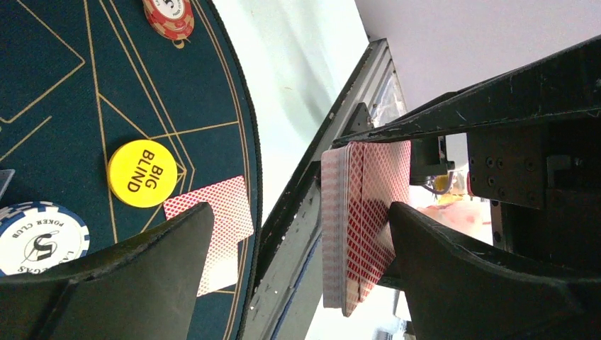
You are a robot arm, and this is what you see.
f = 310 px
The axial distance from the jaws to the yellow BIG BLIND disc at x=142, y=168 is 2.4 in.
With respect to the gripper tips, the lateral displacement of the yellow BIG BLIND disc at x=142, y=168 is 4.5 in left.
